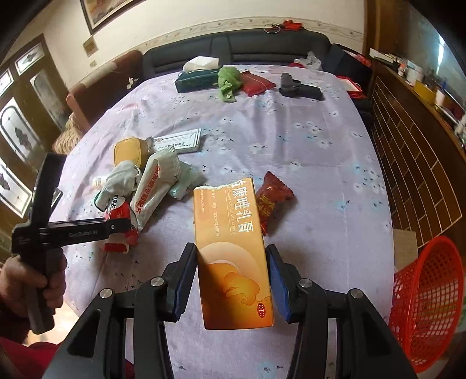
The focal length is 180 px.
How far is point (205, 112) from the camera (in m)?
0.39
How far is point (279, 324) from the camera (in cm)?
15.5
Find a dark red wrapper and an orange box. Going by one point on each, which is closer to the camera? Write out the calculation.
Dark red wrapper: pixel (272, 192), depth ≈ 21.3 cm
Orange box: pixel (232, 263), depth ≈ 10.6 cm
Comparison: 10.6 < 21.3
Closer: orange box
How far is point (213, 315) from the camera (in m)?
0.10
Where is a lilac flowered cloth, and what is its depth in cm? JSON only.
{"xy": [334, 233], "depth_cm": 19.6}
